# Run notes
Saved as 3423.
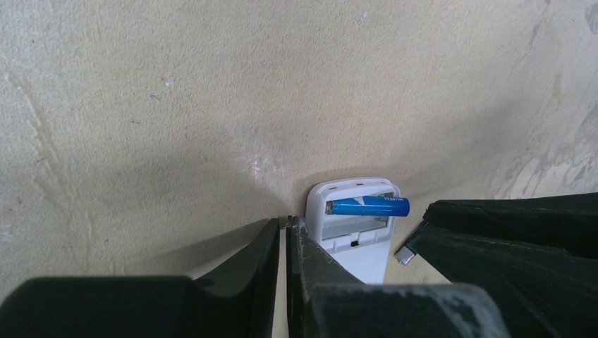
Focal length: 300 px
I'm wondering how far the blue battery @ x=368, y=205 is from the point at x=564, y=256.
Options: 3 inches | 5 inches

3 inches

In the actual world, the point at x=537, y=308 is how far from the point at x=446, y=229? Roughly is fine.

2 inches.

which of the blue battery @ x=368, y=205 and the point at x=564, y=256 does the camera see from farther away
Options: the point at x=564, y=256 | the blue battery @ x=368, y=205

the blue battery @ x=368, y=205

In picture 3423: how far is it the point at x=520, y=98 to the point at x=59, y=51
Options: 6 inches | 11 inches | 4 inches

11 inches

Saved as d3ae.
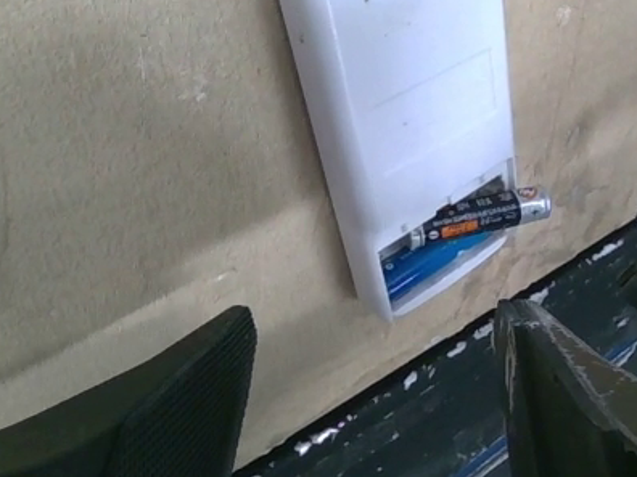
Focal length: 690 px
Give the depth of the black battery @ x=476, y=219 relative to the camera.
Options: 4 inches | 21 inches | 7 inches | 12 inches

7 inches

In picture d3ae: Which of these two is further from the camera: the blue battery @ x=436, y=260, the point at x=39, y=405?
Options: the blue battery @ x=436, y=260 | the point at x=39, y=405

the blue battery @ x=436, y=260

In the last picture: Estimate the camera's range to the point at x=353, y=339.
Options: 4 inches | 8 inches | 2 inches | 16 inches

8 inches

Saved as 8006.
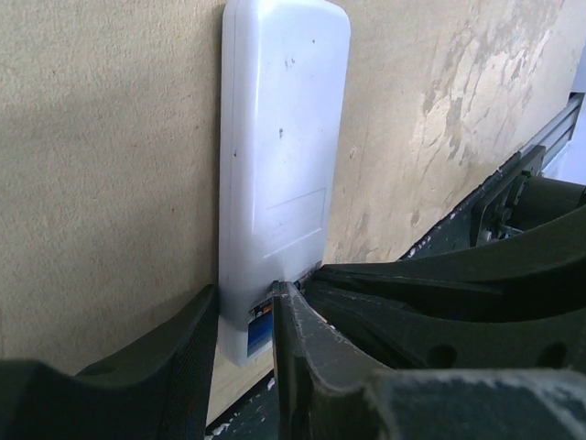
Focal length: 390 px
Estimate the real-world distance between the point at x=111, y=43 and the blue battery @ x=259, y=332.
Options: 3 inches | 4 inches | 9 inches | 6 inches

4 inches

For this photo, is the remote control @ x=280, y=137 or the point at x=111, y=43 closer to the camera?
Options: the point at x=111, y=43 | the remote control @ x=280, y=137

the point at x=111, y=43

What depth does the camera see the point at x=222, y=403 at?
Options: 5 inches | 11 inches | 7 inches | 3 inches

7 inches

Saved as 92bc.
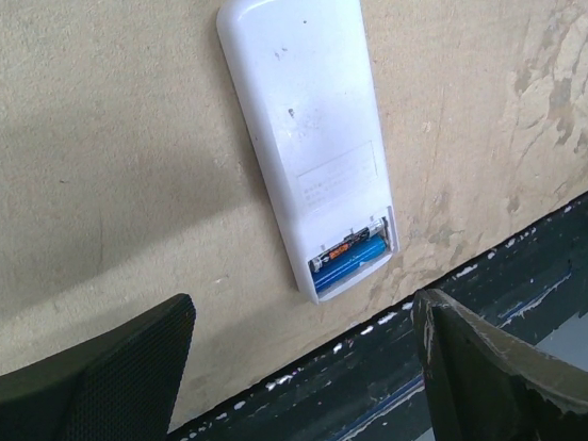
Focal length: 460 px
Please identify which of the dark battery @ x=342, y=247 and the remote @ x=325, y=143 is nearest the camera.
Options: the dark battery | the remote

the remote

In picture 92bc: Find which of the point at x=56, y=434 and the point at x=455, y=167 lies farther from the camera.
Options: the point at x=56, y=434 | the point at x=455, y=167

the point at x=455, y=167

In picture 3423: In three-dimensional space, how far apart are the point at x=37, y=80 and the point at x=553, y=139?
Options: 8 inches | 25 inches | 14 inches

14 inches

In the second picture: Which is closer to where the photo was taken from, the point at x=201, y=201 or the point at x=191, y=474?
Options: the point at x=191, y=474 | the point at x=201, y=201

the point at x=191, y=474

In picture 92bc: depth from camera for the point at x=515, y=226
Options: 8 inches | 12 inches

12 inches

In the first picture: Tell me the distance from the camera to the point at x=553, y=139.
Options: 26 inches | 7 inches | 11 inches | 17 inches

11 inches

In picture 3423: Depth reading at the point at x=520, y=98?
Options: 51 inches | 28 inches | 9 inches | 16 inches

9 inches

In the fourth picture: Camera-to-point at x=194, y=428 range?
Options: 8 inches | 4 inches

8 inches

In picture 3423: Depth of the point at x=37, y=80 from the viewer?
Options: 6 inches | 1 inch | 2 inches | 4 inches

4 inches

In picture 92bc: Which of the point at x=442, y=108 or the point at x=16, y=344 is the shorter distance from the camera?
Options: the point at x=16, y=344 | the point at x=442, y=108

the point at x=16, y=344

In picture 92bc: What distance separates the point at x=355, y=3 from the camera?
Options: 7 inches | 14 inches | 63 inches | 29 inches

7 inches

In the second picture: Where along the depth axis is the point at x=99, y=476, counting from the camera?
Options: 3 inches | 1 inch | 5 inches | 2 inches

3 inches

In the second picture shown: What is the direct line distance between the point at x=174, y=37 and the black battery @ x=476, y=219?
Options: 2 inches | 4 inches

4 inches

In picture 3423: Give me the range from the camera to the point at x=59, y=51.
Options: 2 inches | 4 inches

4 inches

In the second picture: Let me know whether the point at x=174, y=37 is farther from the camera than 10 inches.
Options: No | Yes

No

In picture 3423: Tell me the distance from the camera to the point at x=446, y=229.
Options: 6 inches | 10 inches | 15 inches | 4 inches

6 inches

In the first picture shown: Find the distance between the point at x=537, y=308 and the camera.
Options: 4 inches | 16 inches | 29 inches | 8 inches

4 inches

